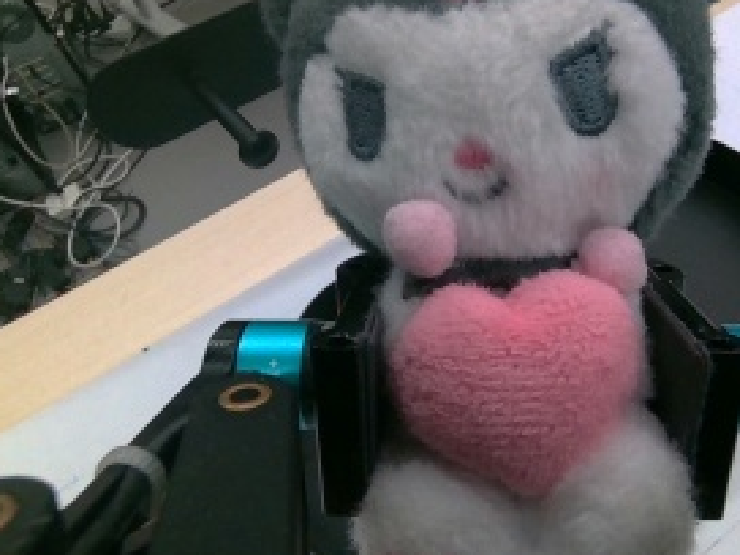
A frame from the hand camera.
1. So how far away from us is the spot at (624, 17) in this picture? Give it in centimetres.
5.6 centimetres
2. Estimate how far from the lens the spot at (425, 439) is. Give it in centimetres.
7.3 centimetres
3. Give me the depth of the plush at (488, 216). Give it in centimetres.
6.2 centimetres
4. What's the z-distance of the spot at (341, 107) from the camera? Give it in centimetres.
6.6 centimetres
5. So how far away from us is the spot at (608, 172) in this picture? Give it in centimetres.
5.9 centimetres
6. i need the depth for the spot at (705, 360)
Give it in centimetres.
6.9 centimetres
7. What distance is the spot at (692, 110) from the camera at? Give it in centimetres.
6.0 centimetres
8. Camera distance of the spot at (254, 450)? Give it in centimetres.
6.4 centimetres
